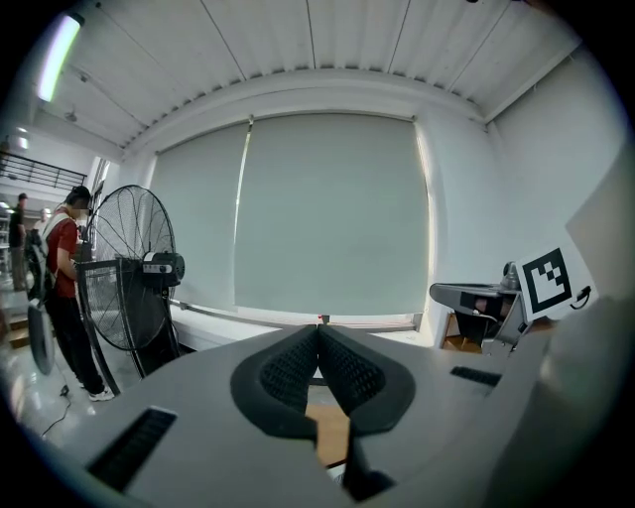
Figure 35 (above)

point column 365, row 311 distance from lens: 4 feet
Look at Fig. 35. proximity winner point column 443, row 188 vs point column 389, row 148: point column 443, row 188
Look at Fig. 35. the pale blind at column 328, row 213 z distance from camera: 4 feet
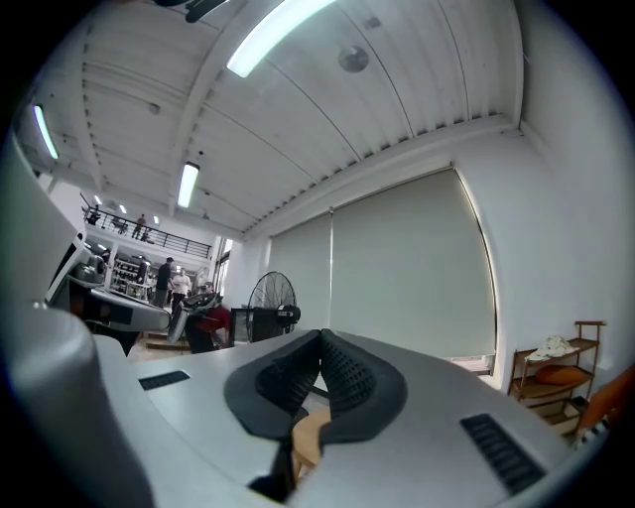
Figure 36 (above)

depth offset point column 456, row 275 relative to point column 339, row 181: -3 feet
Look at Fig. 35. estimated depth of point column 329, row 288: 4 feet
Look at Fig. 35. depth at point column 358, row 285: 4 feet
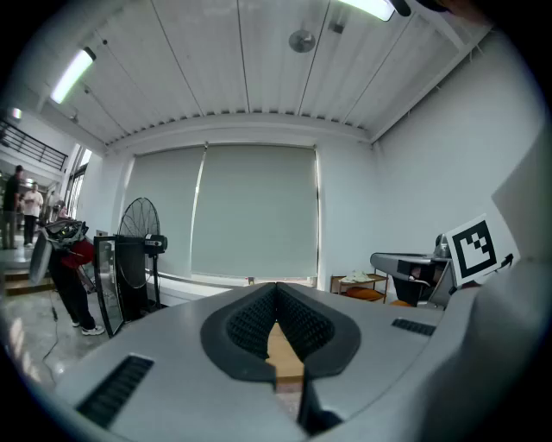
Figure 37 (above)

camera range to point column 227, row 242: 6 feet
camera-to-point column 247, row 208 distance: 6 feet
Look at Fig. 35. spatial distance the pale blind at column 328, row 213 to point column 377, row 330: 4 feet
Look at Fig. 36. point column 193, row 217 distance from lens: 10 feet
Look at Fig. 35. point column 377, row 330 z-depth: 5 feet
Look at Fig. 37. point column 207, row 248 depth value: 6 feet
